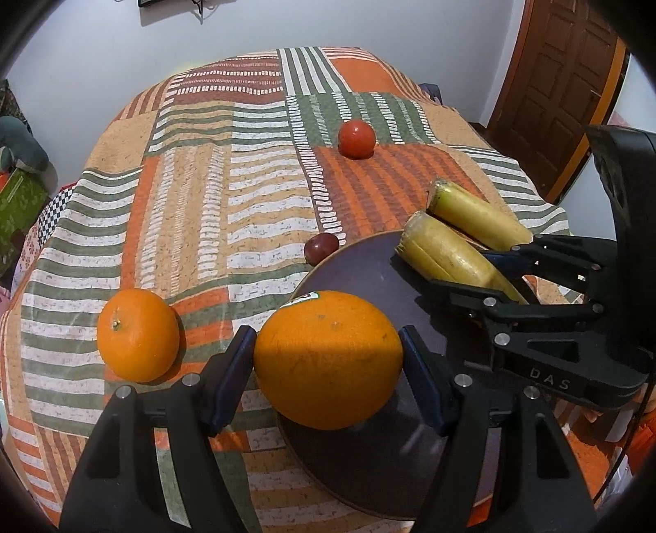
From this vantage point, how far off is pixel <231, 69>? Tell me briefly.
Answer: The depth of pixel <231, 69> is 0.333 m.
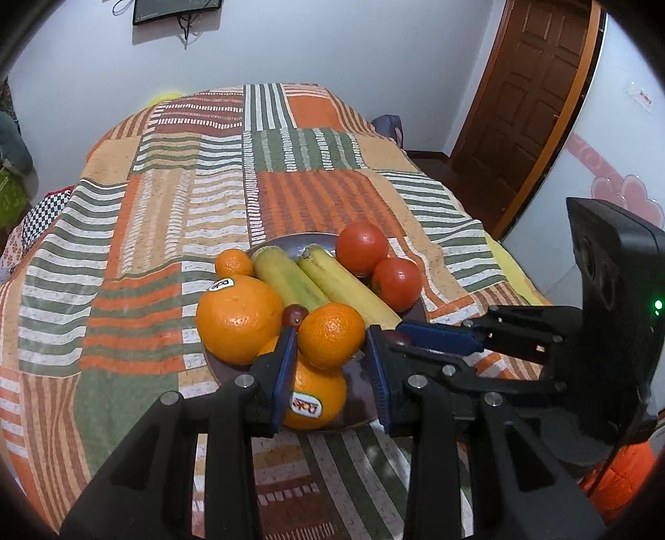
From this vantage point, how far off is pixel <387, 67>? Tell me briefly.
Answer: The depth of pixel <387, 67> is 1.182 m.
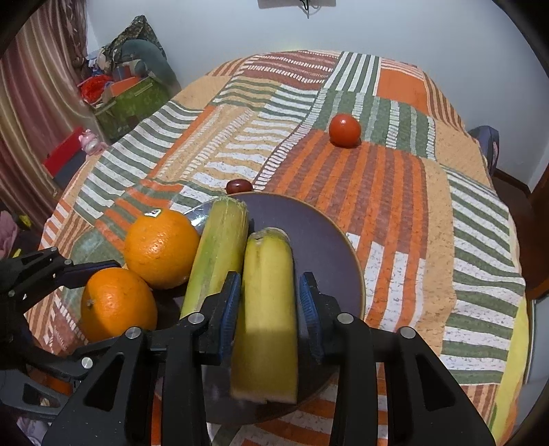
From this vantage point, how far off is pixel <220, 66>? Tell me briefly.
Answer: The depth of pixel <220, 66> is 0.406 m.
